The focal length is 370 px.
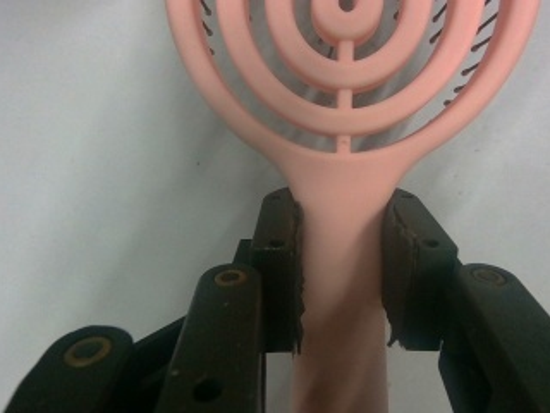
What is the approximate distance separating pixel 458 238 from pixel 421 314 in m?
0.05

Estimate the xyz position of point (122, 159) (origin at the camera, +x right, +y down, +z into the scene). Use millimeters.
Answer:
(-51, -16, 130)

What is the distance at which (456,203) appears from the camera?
0.363 ft

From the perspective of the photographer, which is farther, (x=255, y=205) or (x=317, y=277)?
(x=255, y=205)

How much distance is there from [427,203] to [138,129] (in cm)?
9.8

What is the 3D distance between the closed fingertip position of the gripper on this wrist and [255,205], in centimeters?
2.7

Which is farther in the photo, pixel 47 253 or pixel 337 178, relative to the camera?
pixel 47 253

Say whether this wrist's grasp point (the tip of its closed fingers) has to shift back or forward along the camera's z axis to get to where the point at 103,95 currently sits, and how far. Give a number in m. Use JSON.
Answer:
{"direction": "forward", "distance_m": 0.019}

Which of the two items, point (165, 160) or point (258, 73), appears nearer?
point (258, 73)

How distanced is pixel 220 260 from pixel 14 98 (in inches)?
3.66

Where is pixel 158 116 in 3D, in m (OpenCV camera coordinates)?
(-0.038, -0.030, 0.128)

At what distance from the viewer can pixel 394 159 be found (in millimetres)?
75

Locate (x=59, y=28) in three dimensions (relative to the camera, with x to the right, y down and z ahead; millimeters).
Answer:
(-74, -61, 133)

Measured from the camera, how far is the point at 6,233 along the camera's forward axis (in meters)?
0.14

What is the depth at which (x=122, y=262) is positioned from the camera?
0.13 metres

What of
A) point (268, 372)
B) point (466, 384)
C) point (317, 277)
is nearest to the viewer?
point (466, 384)

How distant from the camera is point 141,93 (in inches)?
5.06

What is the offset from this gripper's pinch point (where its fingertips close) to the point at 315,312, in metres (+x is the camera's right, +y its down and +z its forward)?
(-0.009, 0.016, -0.028)

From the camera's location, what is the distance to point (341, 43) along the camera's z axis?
0.231 ft

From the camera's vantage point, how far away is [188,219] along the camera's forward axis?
0.13 m

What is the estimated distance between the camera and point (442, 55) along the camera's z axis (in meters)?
0.07

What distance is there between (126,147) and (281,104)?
0.08m

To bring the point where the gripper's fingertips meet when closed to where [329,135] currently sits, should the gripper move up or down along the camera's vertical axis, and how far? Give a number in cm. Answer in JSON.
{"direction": "up", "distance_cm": 2.2}

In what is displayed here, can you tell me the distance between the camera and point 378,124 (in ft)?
0.23

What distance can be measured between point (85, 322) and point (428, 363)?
11.7 centimetres

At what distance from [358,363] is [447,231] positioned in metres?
0.05

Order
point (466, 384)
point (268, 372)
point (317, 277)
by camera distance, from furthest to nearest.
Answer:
point (268, 372) > point (317, 277) > point (466, 384)
